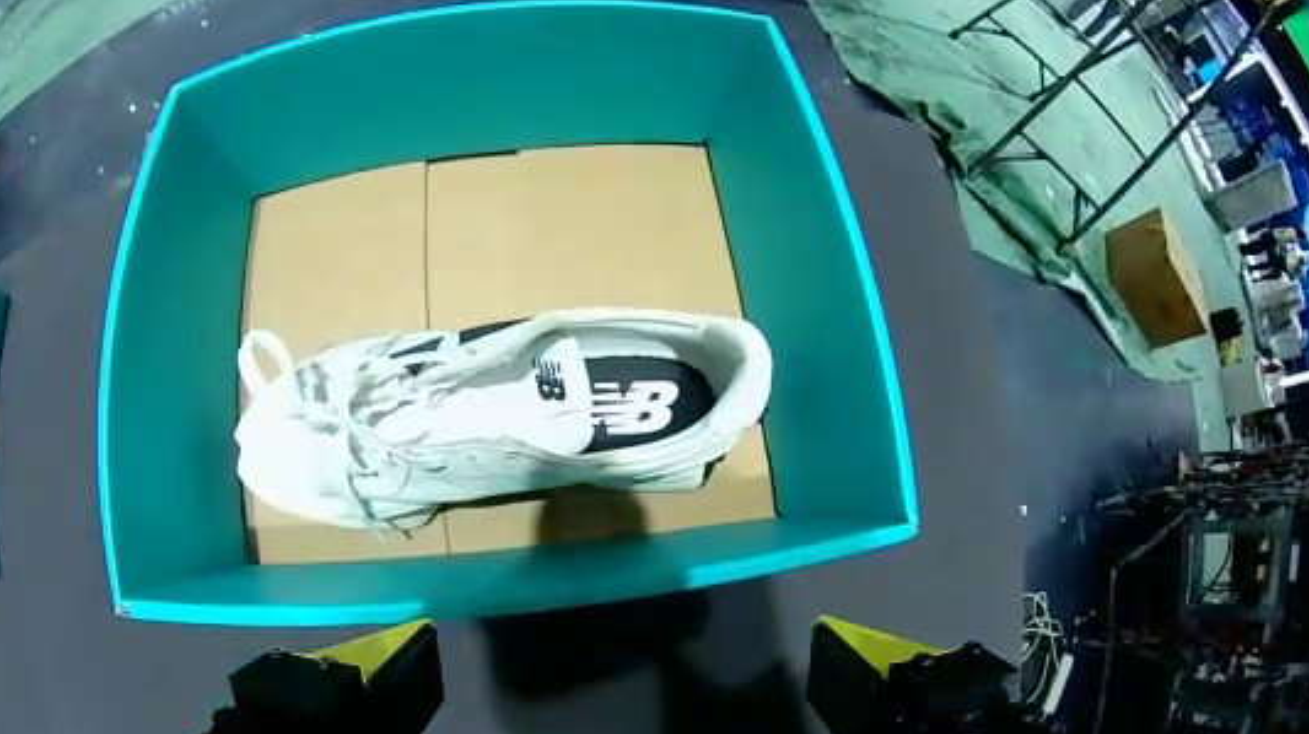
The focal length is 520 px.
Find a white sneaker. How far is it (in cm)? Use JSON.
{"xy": [381, 430], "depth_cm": 22.2}
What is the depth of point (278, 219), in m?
0.298
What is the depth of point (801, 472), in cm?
29.5
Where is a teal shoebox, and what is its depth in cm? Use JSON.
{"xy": [475, 79], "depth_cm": 25.2}
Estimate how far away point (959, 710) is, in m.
0.062
